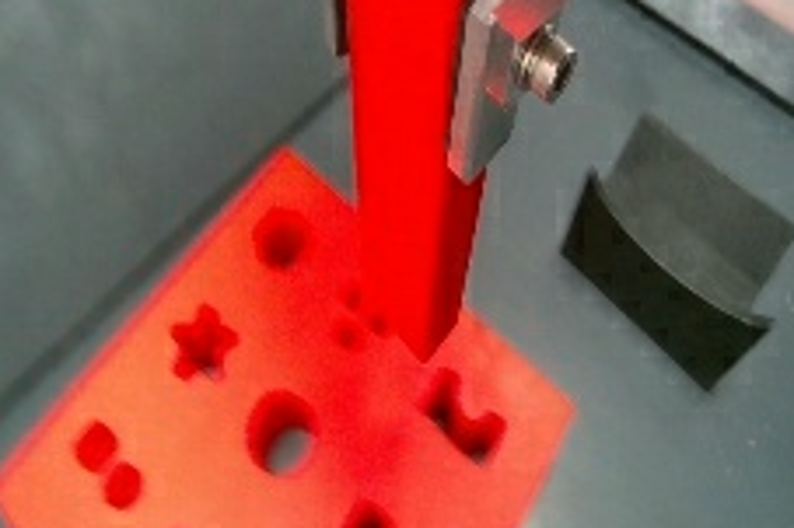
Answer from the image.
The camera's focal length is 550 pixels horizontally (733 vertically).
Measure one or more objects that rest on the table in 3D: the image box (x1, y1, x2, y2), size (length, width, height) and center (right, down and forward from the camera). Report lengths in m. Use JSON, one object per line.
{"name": "black curved plastic part", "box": [563, 119, 794, 388], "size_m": [0.116, 0.108, 0.065], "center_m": [0.199, -0.030, 0.387]}

